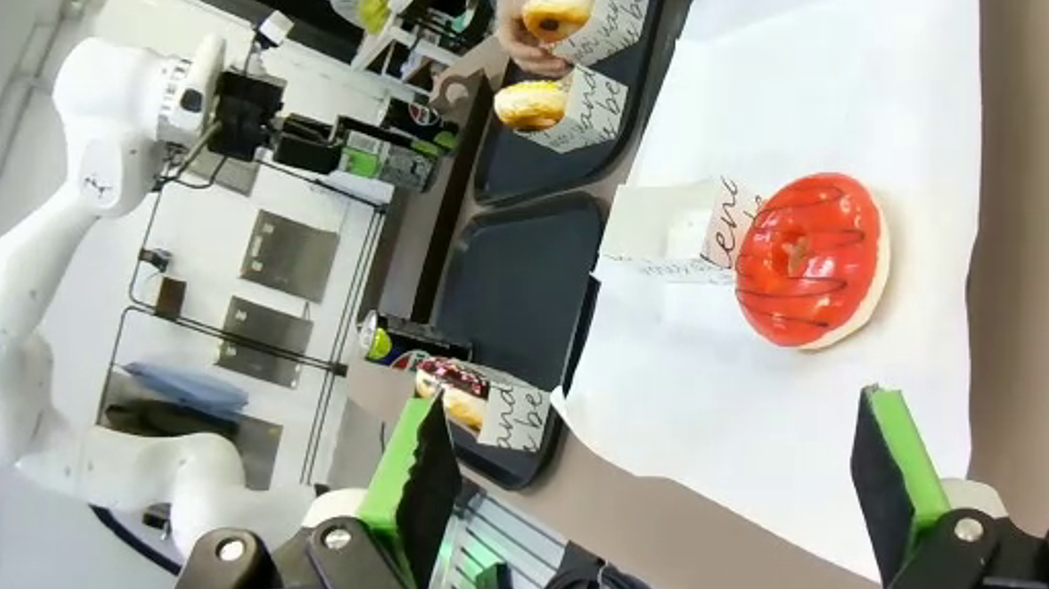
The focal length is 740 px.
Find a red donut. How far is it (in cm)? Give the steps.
Position in the image: (816, 255)
Opposite edges: (811, 177), (811, 347)
Apparent size = 347 - 177 = 170 px
Real size ~ 8.8 cm
Distance from the camera = focal length * real size / apparent size = 740 * 8.8 / 170 = 38.3 cm
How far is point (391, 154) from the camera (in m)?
0.706
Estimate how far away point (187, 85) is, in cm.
59.2
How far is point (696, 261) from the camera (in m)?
0.418
